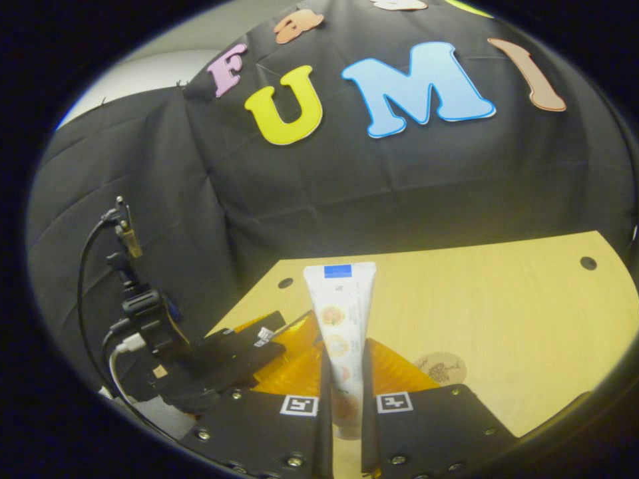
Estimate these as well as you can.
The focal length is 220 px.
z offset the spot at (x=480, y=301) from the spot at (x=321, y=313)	7.4 inches
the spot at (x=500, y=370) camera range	6.1 inches
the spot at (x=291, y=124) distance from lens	25.2 inches
